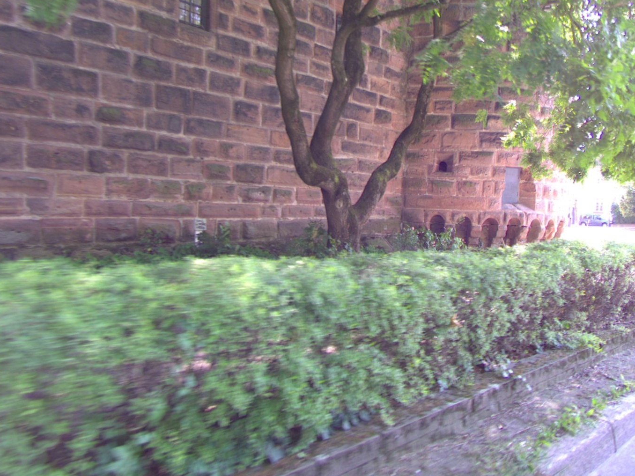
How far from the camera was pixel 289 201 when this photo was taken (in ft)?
34.0

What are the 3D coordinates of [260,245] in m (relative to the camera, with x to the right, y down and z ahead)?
(-1.19, 0.14, 9.80)

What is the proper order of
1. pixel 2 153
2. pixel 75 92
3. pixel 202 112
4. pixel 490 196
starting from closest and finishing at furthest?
pixel 2 153 → pixel 75 92 → pixel 202 112 → pixel 490 196

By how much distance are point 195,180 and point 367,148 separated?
470 centimetres

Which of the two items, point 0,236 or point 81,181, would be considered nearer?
point 0,236

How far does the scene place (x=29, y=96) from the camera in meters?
7.17

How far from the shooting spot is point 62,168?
7.59m

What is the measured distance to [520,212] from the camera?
12295 millimetres

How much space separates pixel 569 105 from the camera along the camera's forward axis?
3.70 meters

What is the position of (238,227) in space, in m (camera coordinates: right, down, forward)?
(-1.61, -0.22, 9.55)

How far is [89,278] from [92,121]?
9.08 ft

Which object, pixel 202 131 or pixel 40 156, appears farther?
pixel 202 131

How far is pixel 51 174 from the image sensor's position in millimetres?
7484

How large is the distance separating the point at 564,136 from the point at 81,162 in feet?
23.5

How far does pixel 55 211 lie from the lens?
7.54 meters

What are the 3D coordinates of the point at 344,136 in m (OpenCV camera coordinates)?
(0.68, -2.39, 11.23)

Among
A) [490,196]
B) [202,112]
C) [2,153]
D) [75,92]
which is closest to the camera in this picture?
[2,153]

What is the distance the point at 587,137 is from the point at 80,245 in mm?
7426

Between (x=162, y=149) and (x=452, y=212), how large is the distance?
24.8 ft

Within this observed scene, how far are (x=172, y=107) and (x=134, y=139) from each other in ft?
3.07

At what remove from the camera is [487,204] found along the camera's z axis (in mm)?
12241

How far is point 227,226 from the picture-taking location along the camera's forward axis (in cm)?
820

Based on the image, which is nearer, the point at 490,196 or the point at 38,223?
the point at 38,223
